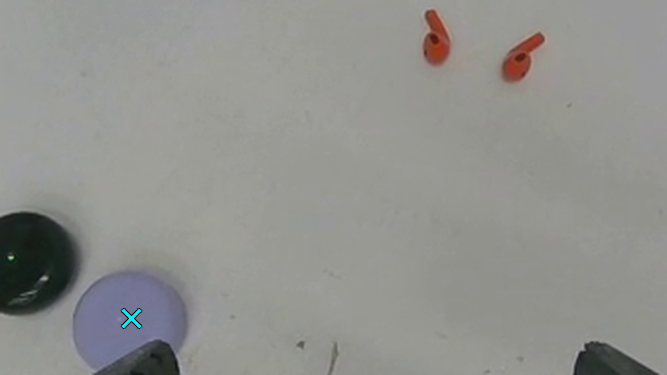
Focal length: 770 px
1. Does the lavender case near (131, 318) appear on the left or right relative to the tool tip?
Left
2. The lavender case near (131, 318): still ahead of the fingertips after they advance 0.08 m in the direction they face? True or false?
True
